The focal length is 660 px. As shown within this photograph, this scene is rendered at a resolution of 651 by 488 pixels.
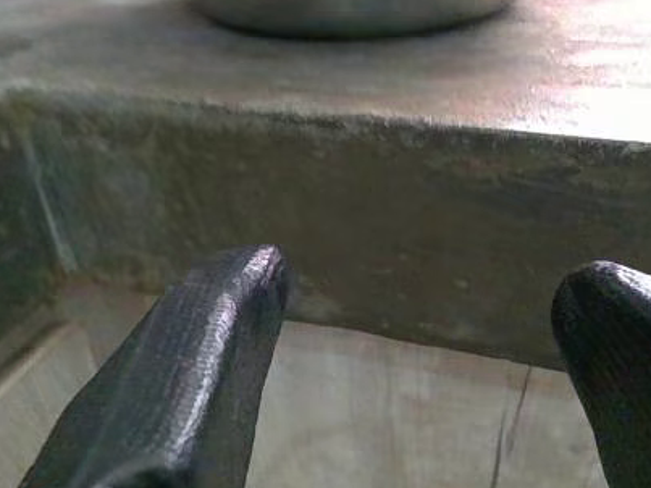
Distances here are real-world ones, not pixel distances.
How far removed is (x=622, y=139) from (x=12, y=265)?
194 mm

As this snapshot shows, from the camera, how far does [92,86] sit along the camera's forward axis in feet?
0.692

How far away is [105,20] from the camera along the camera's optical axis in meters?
0.287

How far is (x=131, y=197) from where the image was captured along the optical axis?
0.721ft

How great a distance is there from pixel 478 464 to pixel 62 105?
0.674 feet

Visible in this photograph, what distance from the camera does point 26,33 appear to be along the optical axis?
0.904ft

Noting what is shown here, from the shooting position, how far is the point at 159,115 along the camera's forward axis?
19.8 centimetres

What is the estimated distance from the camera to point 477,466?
27.0 centimetres

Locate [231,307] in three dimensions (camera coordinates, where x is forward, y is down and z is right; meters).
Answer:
(0.079, 0.007, -0.011)

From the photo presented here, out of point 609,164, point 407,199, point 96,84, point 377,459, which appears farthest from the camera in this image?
point 377,459

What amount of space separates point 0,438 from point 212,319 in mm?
200

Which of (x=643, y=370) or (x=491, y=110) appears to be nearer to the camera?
(x=643, y=370)

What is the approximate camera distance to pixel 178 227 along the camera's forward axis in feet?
0.719

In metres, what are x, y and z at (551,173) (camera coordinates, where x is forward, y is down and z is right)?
(0.161, -0.018, 0.057)

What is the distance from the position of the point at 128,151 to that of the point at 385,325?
0.319 feet

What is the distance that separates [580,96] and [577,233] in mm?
40

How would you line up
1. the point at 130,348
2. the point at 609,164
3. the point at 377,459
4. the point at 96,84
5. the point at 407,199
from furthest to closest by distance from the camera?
the point at 377,459 → the point at 96,84 → the point at 407,199 → the point at 609,164 → the point at 130,348

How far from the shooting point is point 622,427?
7.8cm

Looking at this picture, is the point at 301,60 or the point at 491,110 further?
the point at 301,60

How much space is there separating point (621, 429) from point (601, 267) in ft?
0.082

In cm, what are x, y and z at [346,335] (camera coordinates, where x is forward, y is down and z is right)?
(24.6, 3.3, 0.8)

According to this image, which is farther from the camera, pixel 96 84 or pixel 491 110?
pixel 96 84

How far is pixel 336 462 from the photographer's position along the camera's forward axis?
30.3 centimetres
